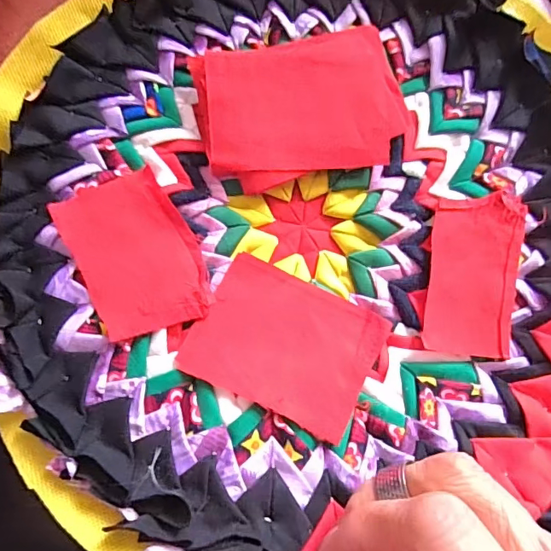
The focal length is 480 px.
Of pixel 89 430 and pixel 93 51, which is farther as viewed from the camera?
pixel 93 51

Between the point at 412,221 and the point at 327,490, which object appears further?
the point at 412,221

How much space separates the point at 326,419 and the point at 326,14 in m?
0.18

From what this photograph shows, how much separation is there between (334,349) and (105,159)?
0.423 ft

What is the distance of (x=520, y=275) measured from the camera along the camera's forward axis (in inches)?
8.30

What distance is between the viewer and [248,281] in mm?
201

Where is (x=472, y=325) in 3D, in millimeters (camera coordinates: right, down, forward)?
(85, 21, 205)

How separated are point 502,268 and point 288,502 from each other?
0.13 metres

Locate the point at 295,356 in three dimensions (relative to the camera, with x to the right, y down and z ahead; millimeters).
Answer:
(8, 33, 193)

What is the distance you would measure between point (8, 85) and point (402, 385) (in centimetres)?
21.4

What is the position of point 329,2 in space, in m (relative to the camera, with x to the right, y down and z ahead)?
(0.025, -0.127, 0.221)

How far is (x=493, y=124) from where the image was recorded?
0.22m

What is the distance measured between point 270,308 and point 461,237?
3.47 inches

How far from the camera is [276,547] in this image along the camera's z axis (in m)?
0.17

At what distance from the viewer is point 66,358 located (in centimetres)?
19.4

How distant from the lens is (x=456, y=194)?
0.694ft

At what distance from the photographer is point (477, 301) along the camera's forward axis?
0.671ft

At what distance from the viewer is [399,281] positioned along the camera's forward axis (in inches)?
8.22

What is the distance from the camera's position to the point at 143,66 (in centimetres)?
21.6

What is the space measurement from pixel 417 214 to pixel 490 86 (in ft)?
0.22
